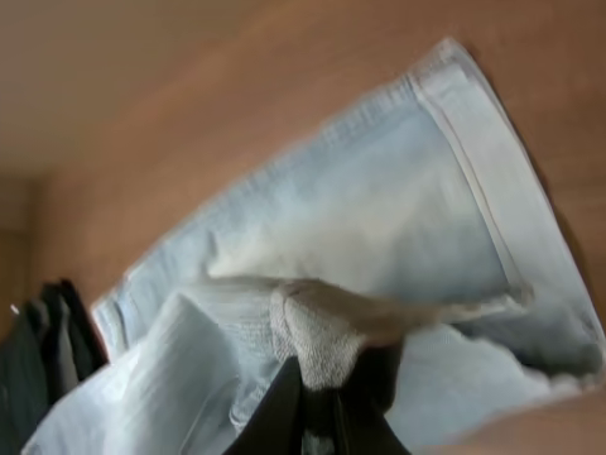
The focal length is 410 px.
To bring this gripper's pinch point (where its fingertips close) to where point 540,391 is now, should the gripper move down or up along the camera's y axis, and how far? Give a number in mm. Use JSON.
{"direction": "down", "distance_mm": 51}

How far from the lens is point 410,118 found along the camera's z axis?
11.06 inches

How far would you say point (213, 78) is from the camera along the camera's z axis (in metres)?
0.447

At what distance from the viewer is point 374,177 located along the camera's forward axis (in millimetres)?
297

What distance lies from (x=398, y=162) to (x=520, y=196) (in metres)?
0.085

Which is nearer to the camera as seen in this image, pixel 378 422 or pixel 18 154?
pixel 378 422

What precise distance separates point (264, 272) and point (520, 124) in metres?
0.230

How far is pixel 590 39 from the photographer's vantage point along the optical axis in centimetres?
21.3

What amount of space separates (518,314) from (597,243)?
2.10 inches

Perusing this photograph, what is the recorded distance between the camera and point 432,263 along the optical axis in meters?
0.257

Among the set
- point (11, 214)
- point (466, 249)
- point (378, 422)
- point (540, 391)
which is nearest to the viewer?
point (378, 422)

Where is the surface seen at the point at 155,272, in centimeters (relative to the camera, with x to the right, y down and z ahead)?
(-17.3, 5.3, 48.7)

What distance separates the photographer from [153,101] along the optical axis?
536 millimetres

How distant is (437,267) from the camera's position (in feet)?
0.830

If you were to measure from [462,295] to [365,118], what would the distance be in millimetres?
148

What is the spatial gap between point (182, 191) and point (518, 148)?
0.350 meters

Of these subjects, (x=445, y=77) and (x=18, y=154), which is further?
(x=18, y=154)

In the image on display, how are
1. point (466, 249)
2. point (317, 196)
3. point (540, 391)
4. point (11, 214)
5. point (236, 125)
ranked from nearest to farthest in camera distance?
point (540, 391), point (466, 249), point (317, 196), point (236, 125), point (11, 214)

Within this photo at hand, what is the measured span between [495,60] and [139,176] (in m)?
0.444

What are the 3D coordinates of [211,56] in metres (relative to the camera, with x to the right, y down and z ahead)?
(-0.101, -0.190, 0.455)

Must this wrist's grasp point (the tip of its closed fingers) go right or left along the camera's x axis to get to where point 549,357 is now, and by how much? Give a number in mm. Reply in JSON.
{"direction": "right", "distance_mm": 126}

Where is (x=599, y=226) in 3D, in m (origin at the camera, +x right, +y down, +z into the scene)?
(0.151, 0.000, 0.202)

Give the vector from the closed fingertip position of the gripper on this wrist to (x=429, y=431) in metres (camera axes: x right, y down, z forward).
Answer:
(0.072, 0.086, 0.144)

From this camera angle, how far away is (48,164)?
0.787m

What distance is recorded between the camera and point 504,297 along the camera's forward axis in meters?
0.222

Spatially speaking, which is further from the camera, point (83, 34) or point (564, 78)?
point (83, 34)

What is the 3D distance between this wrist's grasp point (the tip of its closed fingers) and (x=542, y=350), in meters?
0.172
